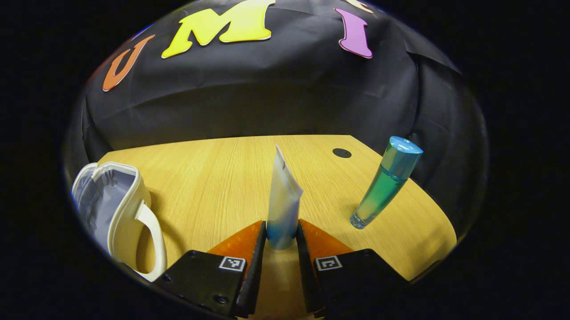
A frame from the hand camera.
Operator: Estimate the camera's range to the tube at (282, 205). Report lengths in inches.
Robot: Around 4.1 inches.
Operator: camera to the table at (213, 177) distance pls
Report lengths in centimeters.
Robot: 25.3 centimeters, roughly.
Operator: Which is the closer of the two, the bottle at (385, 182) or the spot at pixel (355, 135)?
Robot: The bottle at (385, 182), I think.
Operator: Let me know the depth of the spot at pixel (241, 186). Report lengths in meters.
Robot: It's roughly 0.241 meters from the lens.
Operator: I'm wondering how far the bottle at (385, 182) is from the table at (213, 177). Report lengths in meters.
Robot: 0.276 meters
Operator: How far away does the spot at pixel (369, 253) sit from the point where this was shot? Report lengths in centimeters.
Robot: Close to 6.0 centimeters.
